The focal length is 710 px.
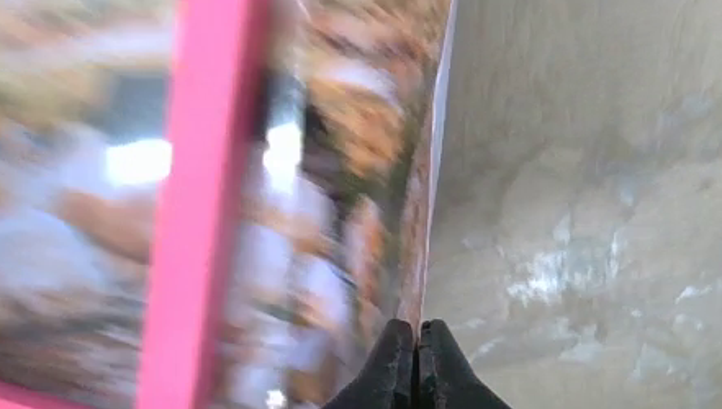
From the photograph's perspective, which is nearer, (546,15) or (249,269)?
(546,15)

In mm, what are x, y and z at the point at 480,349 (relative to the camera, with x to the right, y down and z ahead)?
(46, 55, 265)

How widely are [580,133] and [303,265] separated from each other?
0.361ft

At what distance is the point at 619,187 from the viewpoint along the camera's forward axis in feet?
0.792

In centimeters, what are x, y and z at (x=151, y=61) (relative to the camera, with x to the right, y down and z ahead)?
(-7.2, -4.9, 26.0)

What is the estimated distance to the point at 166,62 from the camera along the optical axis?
259 millimetres

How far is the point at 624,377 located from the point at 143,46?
0.211 metres

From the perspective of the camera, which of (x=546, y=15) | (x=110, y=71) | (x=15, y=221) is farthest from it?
(x=15, y=221)

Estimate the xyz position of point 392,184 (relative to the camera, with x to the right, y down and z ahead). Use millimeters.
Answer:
(12, -7, 253)

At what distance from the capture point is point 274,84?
0.827ft

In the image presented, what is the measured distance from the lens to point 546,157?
24.5 centimetres

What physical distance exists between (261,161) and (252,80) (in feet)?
0.094

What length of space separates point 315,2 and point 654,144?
123 mm

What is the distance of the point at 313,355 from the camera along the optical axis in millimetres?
275

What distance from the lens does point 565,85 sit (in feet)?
0.782

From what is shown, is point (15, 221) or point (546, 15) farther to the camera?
point (15, 221)

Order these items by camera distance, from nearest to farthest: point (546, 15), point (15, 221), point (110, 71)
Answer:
point (546, 15) → point (110, 71) → point (15, 221)

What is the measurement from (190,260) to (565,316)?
0.446 feet

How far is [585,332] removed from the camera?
0.255 m

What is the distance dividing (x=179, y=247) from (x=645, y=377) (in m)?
0.176

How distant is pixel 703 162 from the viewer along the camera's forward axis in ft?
0.769

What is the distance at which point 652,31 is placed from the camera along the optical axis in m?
0.229

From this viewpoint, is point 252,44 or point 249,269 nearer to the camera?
point 252,44
